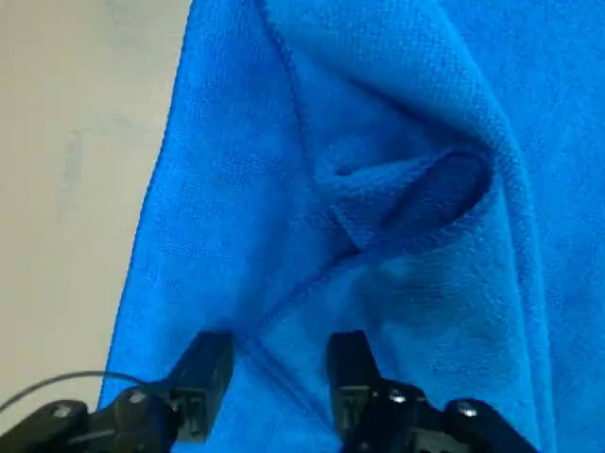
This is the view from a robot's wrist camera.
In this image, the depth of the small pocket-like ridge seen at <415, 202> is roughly 0.14 m.
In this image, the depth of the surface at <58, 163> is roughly 0.16 m.
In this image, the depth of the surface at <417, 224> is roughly 0.14 m.
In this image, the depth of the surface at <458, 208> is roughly 0.14 m.
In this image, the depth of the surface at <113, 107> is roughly 0.15 m.
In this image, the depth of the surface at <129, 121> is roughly 0.15 m.
